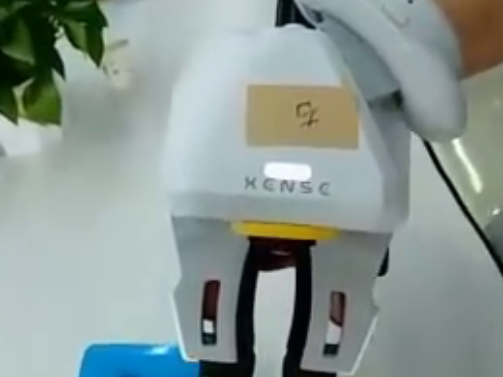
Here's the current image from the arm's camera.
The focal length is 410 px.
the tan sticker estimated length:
2.5 cm
